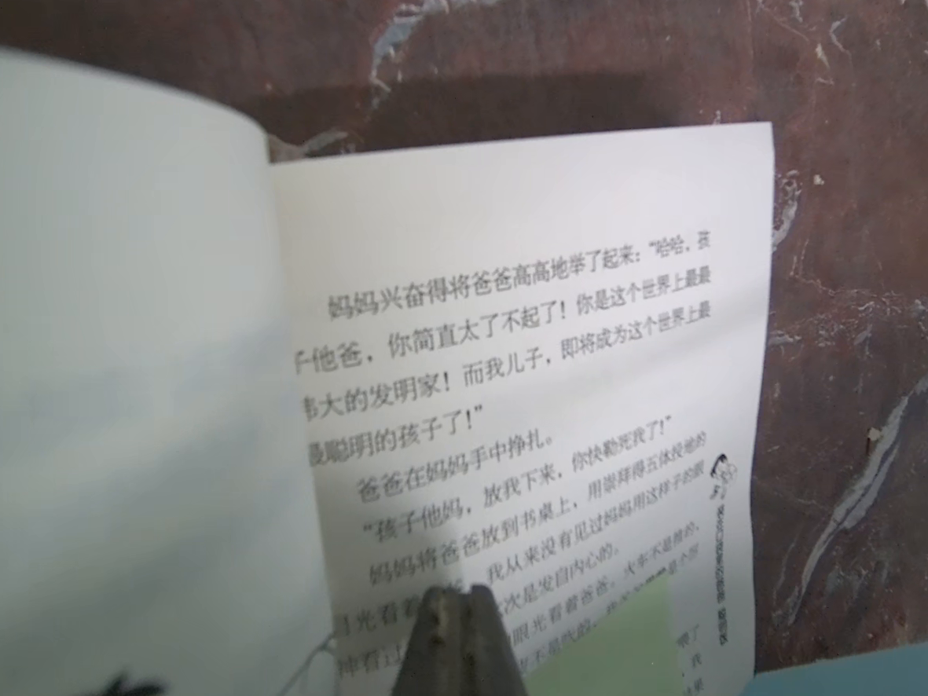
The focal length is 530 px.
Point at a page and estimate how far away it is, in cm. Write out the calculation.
Pixel: (531, 287)
Opposite edges: (520, 140), (577, 635)
Size in the image = √((577 - 520)² + (635 - 140)²) = 498 px
True size ≈ 10.2 cm
Depth = focal length · true size / size in the image = 530 · 10.2 / 498 = 10.9 cm
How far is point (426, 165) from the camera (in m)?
0.090
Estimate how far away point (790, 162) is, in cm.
17.6
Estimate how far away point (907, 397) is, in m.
0.221
